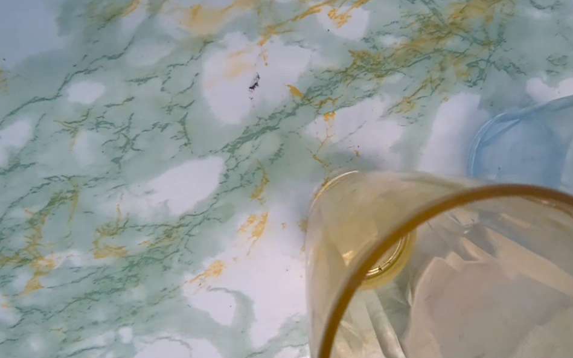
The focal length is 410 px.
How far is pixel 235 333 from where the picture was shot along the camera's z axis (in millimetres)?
230

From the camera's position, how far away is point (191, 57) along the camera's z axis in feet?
0.69

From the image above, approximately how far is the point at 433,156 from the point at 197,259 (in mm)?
141

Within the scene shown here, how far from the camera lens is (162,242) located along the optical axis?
0.22 meters

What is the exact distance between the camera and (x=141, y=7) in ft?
0.68

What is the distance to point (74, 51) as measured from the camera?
208mm

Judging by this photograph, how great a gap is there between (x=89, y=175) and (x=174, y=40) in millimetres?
79

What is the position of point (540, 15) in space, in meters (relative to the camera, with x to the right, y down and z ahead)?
(0.143, -0.086, 0.220)

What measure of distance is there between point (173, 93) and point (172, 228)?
2.64 inches

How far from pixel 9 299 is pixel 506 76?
0.29 m

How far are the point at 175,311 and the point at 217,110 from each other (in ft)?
0.34

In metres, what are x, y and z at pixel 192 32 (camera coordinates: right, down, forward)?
(-0.048, -0.071, 0.210)

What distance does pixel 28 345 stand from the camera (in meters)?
0.22

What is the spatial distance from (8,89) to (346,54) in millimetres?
173

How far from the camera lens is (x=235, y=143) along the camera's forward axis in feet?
0.71

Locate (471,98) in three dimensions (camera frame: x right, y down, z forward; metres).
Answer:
(0.105, -0.043, 0.223)

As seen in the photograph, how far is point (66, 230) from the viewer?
0.22 m

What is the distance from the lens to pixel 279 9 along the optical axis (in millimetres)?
211
